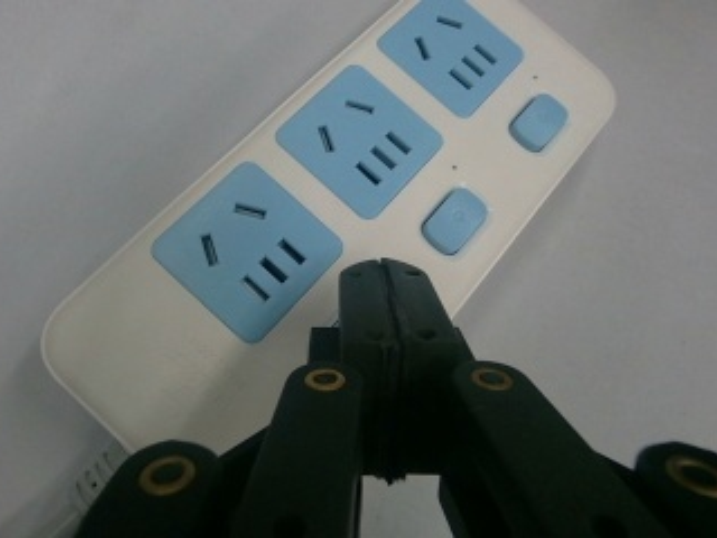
- measured depth of point [348, 214]: 126 millimeters
- depth of point [314, 252]: 121 millimeters
- viewer distance to point [516, 108]: 143 millimeters
- point [175, 142] camera range: 152 millimeters
- measured depth of point [61, 440]: 126 millimeters
- farther from camera (point [417, 447] vs point [175, 70]): point [175, 70]
